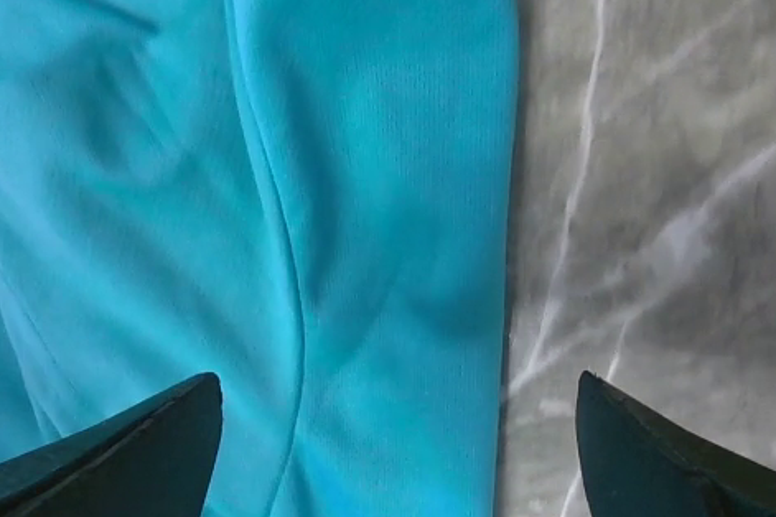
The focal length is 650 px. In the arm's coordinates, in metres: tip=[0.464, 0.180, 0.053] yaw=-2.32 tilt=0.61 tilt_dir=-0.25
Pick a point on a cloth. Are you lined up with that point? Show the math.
Cloth: pixel (186, 147)
Spot straight below the gripper: (429, 347)
Offset right in the picture ≈ -0.063 m
Offset up in the picture ≈ 0.050 m
Picture right, in the arm's axes = (cos(yaw), sin(yaw)) = (cos(-2.32), sin(-2.32)) = (-0.681, -0.732)
Picture up, in the arm's axes = (-sin(yaw), cos(yaw)) = (0.732, -0.681)
Move = offset right * picture right + offset up * picture up = -0.063 * (-0.681, -0.732) + 0.050 * (0.732, -0.681) = (0.080, 0.012) m
Target = tip + move = (0.464, 0.180) + (0.080, 0.012) = (0.544, 0.192) m
Length of the move = sqrt(0.080^2 + 0.012^2) = 0.081 m
Lined up (within 0.02 m)? 0.081 >= 0.02, so no
